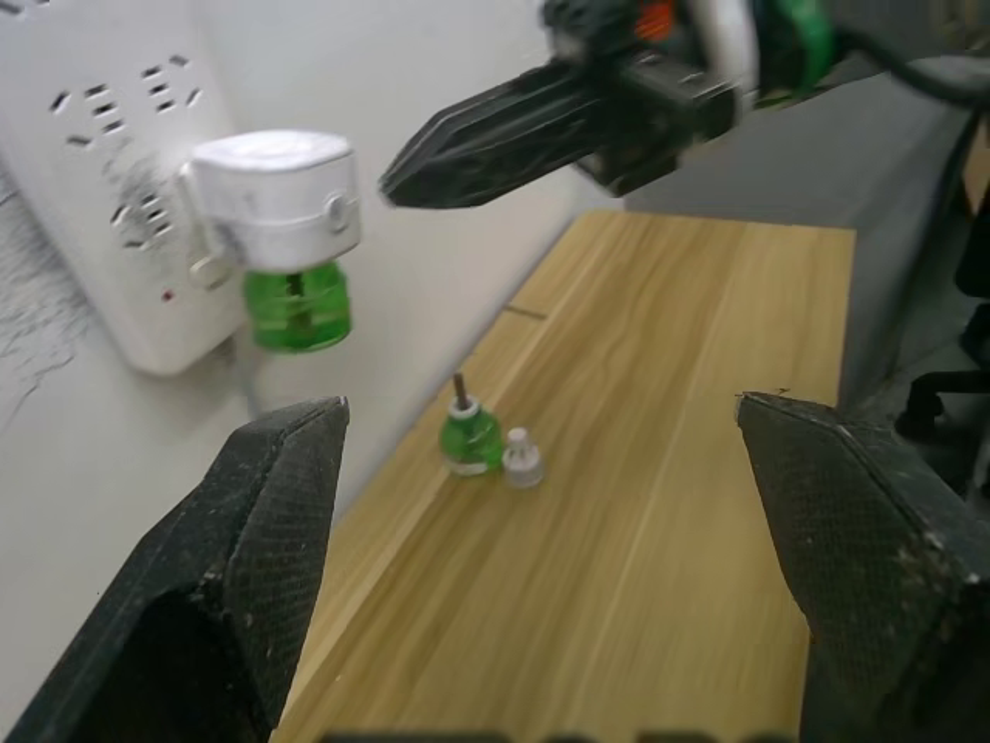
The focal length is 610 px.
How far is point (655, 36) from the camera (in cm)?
19.0
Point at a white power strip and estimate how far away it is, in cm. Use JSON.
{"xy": [112, 96], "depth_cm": 21.9}
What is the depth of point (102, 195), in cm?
22.3
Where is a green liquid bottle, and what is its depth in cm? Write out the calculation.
Location: (300, 310)
Opposite edges: (250, 316), (348, 303)
Apparent size = √((348 - 250)² + (316 - 303)²) = 99 px
True size ≈ 4.1 cm
Depth = focal length · true size / apparent size = 610 · 4.1 / 99 = 25.3 cm
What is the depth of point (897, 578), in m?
0.065
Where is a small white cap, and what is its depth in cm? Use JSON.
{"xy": [520, 460], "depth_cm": 41.7}
